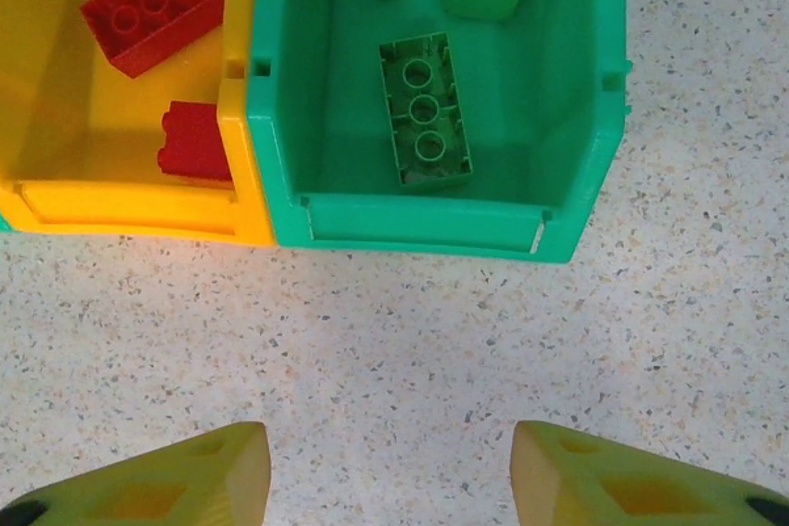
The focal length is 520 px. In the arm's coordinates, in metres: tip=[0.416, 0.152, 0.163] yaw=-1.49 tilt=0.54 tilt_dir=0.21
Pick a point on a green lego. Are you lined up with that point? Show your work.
Green lego: pixel (419, 78)
Where the gripper would land: (413, 355)
Gap right in the image: about 0.006 m
Gap up in the image: about 0.123 m
Image right, in the arm's axes = (cos(yaw), sin(yaw)) = (cos(-1.49), sin(-1.49)) = (0.081, -0.997)
Image up, in the arm's axes = (-sin(yaw), cos(yaw)) = (0.997, 0.081)
Move = gap right * image right + gap up * image up = 0.006 * (0.081, -0.997) + 0.123 * (0.997, 0.081) = (0.123, 0.004) m
New position = tip + move = (0.416, 0.152) + (0.123, 0.004) = (0.539, 0.156) m
Length of the move = sqrt(0.123^2 + 0.004^2) = 0.123 m
Lined up (within 0.02 m)? 0.123 >= 0.02, so no
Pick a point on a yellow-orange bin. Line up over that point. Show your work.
Yellow-orange bin: pixel (62, 134)
Where the gripper would land: (413, 355)
Gap right in the image: about -0.162 m
Gap up in the image: about 0.104 m
Image right, in the arm's axes = (cos(yaw), sin(yaw)) = (cos(-1.49), sin(-1.49)) = (0.081, -0.997)
Image up, in the arm's axes = (-sin(yaw), cos(yaw)) = (0.997, 0.081)
Move = gap right * image right + gap up * image up = -0.162 * (0.081, -0.997) + 0.104 * (0.997, 0.081) = (0.091, 0.170) m
New position = tip + move = (0.416, 0.152) + (0.091, 0.170) = (0.507, 0.322) m
Length of the move = sqrt(0.091^2 + 0.170^2) = 0.193 m
Lined up before the move (within 0.02 m)? 0.193 >= 0.02, so no
